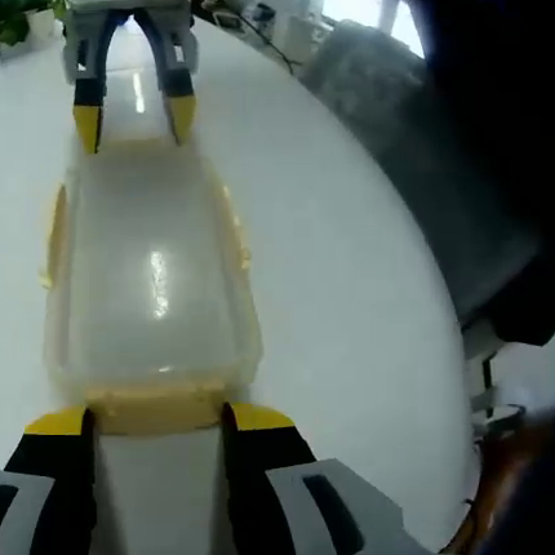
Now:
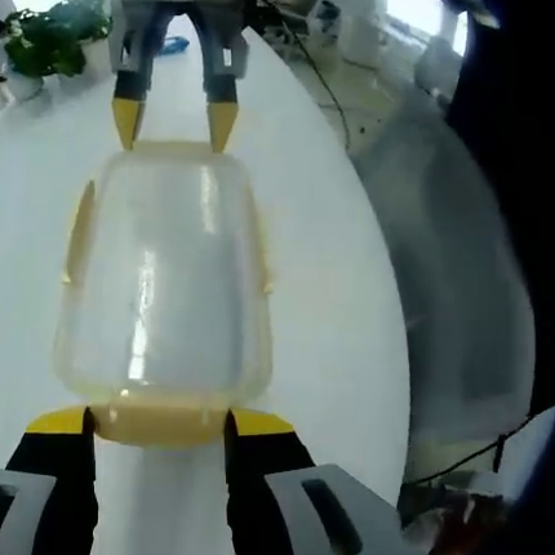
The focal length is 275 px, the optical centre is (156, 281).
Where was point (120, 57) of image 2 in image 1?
moved
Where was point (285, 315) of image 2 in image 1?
[273, 169]
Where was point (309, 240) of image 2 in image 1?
[274, 118]
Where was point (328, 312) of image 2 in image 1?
[319, 171]
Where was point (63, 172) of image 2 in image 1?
[0, 102]
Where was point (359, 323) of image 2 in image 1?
[355, 184]
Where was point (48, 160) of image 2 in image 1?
out of view
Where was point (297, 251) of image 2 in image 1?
[264, 124]
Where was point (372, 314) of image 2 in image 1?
[364, 178]
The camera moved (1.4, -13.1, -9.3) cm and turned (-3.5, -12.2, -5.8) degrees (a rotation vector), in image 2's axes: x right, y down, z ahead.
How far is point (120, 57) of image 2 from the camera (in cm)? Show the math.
In image 1: it moved, so can't triangulate
Estimated depth ≈ 14.7 cm
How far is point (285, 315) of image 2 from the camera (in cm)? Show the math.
In image 1: (273, 169)
Lens distortion: too large to triangulate
Estimated depth ≈ 26.6 cm
